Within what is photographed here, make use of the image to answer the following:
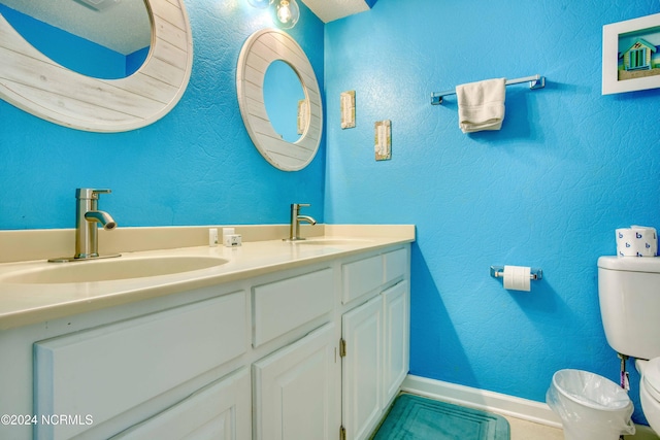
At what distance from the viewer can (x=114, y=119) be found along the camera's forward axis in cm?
98

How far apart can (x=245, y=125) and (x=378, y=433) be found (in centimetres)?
148

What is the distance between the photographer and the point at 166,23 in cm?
110

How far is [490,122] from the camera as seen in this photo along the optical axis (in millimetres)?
1521

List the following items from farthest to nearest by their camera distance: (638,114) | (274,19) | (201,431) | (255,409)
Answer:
(274,19) → (638,114) → (255,409) → (201,431)

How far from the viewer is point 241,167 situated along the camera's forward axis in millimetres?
1428

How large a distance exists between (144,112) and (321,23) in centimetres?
143

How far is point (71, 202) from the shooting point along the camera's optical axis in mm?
900

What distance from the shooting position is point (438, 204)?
5.63 feet

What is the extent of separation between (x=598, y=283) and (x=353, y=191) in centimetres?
124

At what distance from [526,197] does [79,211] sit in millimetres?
1739

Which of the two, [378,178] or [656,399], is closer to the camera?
[656,399]

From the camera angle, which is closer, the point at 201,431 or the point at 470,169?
the point at 201,431

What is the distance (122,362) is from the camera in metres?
0.48

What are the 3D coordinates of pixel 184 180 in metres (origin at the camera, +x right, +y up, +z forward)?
(-0.54, 0.15, 1.19)

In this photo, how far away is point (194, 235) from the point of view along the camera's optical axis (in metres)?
1.21

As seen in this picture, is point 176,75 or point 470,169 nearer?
point 176,75

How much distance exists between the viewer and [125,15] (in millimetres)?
1013

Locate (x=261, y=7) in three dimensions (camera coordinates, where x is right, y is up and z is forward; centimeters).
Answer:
(-32, 100, 151)

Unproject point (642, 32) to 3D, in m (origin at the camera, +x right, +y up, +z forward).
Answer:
(1.30, 0.78, 1.33)

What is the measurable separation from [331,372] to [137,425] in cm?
61

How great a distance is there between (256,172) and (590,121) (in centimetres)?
150

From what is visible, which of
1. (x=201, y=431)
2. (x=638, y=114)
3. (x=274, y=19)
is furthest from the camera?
(x=274, y=19)
